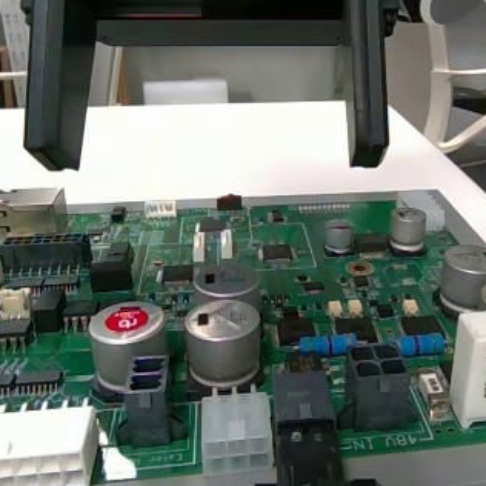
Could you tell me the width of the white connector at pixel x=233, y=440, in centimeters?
1.4 cm

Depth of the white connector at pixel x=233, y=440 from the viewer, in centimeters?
12.0 cm

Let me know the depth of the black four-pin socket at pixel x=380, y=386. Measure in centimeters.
12.8 cm

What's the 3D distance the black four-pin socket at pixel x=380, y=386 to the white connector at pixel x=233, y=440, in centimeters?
3.2 cm

